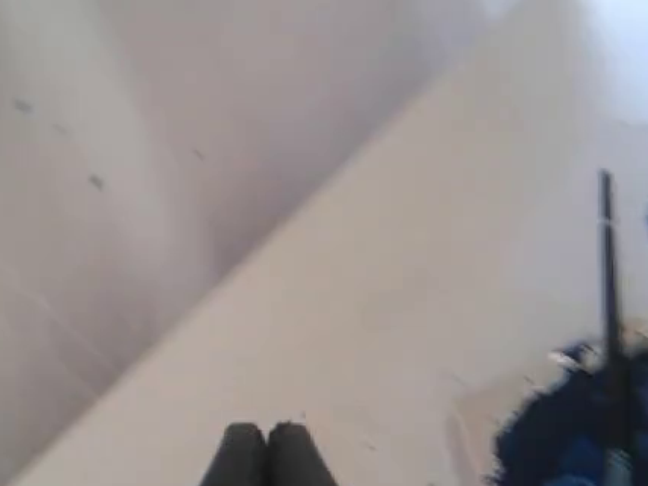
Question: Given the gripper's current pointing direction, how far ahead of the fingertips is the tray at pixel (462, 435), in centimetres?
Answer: Around 35.4 cm forward.

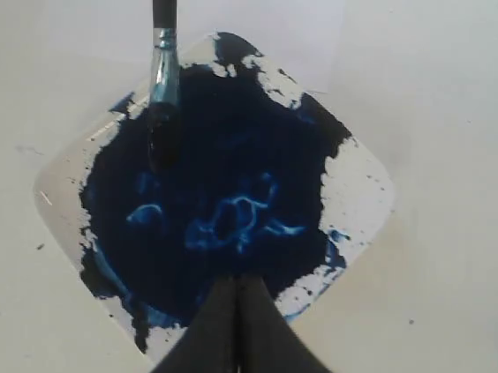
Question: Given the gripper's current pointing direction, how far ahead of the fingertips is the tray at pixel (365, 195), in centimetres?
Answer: Around 22.4 cm forward.

